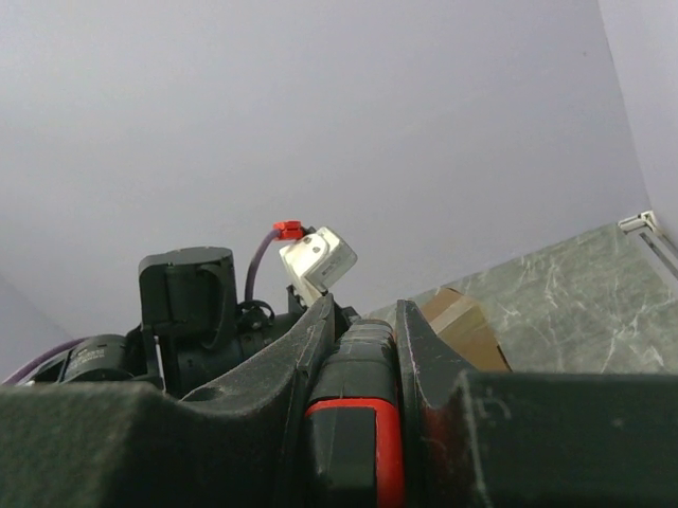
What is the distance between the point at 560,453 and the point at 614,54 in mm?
743

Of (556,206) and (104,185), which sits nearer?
(556,206)

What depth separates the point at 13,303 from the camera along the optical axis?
3.317ft

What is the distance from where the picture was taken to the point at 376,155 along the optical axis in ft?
2.467

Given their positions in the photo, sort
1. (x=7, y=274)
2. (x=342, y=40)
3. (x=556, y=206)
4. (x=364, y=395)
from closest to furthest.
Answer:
(x=364, y=395), (x=342, y=40), (x=556, y=206), (x=7, y=274)

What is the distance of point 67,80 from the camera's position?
77.9 cm

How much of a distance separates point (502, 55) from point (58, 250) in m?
0.893

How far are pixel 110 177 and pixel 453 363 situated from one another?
0.891 meters

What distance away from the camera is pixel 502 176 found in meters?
0.731

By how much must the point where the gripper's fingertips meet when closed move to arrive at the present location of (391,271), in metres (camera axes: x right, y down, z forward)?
(0.090, 0.015, 0.710)

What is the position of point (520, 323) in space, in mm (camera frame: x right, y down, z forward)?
(272, 104, 662)

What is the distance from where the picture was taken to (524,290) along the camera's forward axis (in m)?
0.714

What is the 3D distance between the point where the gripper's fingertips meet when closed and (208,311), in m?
0.239

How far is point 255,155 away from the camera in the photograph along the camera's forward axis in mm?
789

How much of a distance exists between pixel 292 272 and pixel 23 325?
892mm

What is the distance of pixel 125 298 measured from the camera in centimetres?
100.1

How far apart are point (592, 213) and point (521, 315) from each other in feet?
0.761

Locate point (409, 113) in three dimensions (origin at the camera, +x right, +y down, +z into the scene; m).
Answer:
(0.111, -0.219, 0.709)

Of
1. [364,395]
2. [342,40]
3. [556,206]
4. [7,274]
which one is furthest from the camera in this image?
[7,274]

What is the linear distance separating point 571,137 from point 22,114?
90.2 centimetres

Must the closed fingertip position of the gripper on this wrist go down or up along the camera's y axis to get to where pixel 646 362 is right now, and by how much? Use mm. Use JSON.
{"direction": "down", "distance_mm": 110}

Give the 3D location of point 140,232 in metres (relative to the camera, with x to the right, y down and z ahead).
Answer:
(-0.371, -0.041, 0.907)

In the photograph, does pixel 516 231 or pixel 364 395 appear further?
pixel 516 231

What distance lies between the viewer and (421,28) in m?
0.644

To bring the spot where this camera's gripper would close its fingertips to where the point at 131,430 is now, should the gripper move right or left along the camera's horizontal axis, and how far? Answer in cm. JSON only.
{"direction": "left", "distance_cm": 2.7}

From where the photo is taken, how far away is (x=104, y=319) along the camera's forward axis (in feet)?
3.410

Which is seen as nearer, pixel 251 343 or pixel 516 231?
pixel 251 343
